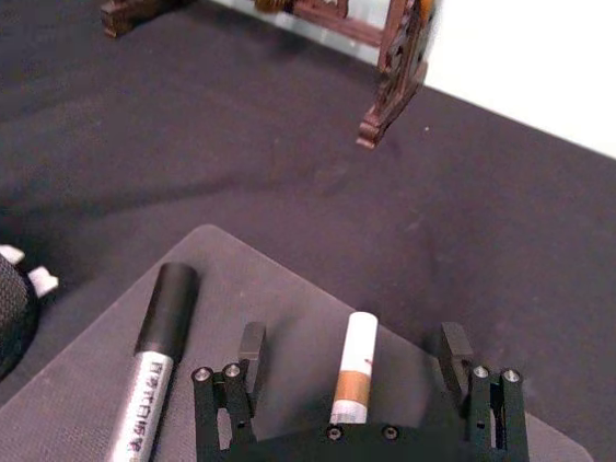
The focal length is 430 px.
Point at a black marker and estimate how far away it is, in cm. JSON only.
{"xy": [166, 322], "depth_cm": 19.7}
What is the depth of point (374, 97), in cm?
34.8
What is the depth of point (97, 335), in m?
0.206
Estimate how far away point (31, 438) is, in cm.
17.7
